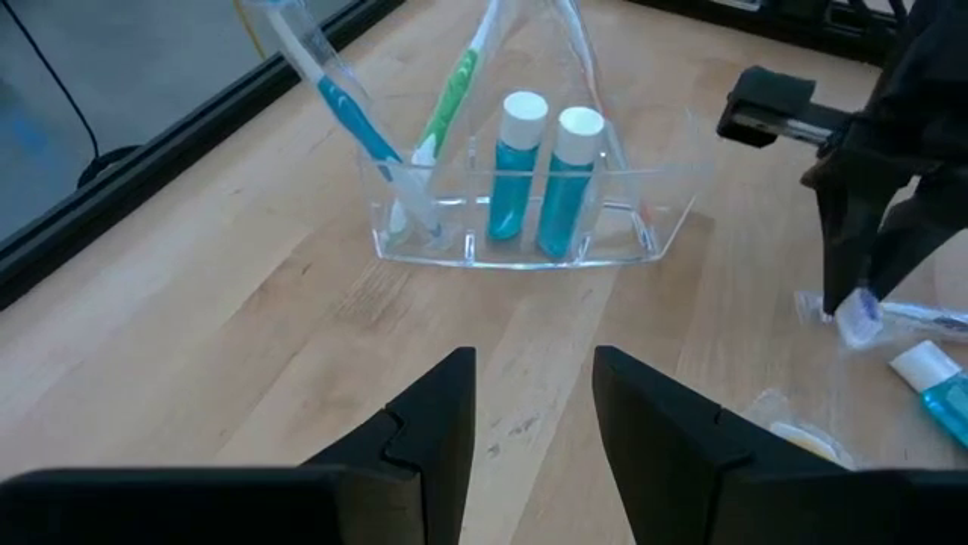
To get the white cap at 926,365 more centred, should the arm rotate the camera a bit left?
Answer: No
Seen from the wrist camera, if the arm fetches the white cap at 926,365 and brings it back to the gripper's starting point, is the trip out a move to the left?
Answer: No
